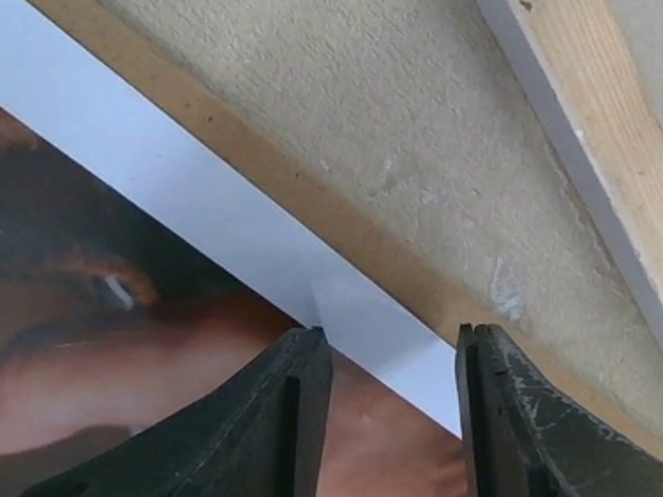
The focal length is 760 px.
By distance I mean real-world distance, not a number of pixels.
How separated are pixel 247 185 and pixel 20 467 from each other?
0.244 ft

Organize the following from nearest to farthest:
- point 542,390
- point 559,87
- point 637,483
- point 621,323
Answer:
point 637,483
point 542,390
point 559,87
point 621,323

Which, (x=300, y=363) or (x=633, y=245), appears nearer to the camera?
(x=300, y=363)

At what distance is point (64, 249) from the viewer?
142mm

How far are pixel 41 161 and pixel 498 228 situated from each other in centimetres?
8.8

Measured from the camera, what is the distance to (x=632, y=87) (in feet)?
0.419

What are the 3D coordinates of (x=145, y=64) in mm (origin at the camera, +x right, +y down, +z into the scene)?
(-31, -31, 131)

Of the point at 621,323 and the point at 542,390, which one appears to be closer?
the point at 542,390

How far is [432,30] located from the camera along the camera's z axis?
0.138 m

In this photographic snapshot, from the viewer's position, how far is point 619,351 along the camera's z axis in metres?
0.179

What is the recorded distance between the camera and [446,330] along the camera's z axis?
0.543 ft

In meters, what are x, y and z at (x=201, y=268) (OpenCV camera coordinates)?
(-0.024, 0.004, 0.148)

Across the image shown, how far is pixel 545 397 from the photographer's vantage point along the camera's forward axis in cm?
10.1

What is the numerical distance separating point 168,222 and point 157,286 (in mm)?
13

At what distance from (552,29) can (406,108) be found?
0.110 feet

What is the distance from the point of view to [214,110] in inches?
5.38

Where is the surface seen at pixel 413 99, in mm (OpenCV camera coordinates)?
(16, -29, 143)

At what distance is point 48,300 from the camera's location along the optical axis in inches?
5.76

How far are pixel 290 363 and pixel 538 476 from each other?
0.173 feet

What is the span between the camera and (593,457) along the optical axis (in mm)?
80

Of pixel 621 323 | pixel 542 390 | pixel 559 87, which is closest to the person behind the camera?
pixel 542 390

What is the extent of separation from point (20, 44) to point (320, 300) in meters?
0.070

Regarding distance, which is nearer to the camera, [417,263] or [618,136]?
[618,136]
